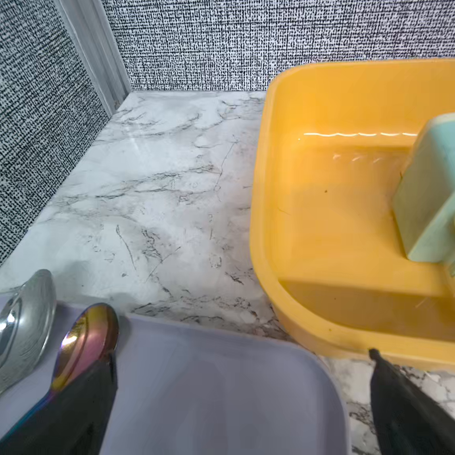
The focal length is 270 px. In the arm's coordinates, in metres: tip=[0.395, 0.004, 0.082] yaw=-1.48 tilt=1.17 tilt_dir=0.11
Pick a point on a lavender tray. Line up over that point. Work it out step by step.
Lavender tray: pixel (216, 395)
Spot straight below the gripper: (243, 404)
Gap right in the image ≈ -0.015 m
Gap up in the image ≈ 0.004 m
Image right, in the arm's axes = (cos(yaw), sin(yaw)) = (cos(-1.48), sin(-1.48)) = (0.091, -0.996)
Image up, in the arm's axes = (-sin(yaw), cos(yaw)) = (0.996, 0.091)
Move = gap right * image right + gap up * image up = -0.015 * (0.091, -0.996) + 0.004 * (0.996, 0.091) = (0.003, 0.015) m
New position = tip + move = (0.395, 0.004) + (0.003, 0.015) = (0.398, 0.019) m
Length of the move = sqrt(0.003^2 + 0.015^2) = 0.015 m
Already lined up (within 0.02 m)? 0.015 < 0.02, so yes
